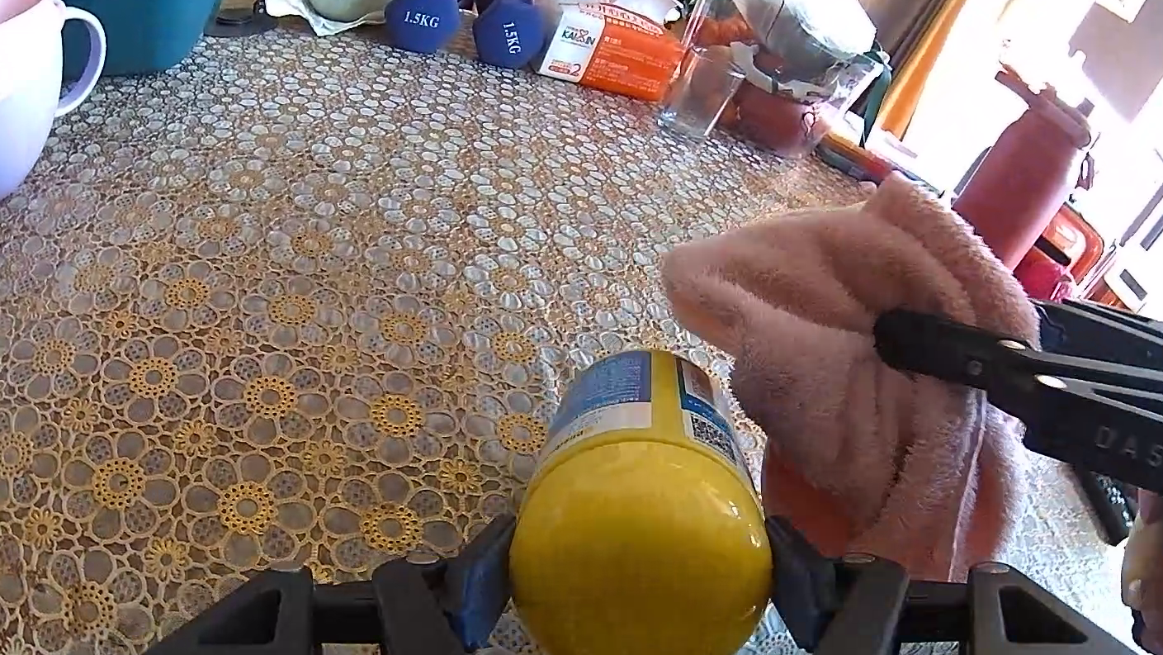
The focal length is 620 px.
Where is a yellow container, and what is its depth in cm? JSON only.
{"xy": [639, 540], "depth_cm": 11.2}
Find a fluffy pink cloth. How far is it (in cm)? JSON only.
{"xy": [853, 367], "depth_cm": 18.4}
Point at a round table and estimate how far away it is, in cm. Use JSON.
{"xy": [276, 259], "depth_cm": 23.6}
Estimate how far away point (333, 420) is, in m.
0.201
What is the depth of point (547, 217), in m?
0.346
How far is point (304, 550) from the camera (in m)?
0.166
